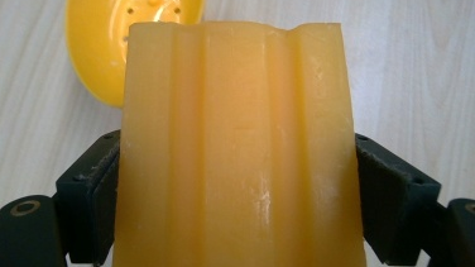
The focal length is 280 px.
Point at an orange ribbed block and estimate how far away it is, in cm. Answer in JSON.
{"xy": [239, 194], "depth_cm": 7.2}
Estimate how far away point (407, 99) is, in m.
0.187
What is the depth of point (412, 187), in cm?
6.3
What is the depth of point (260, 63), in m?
0.077
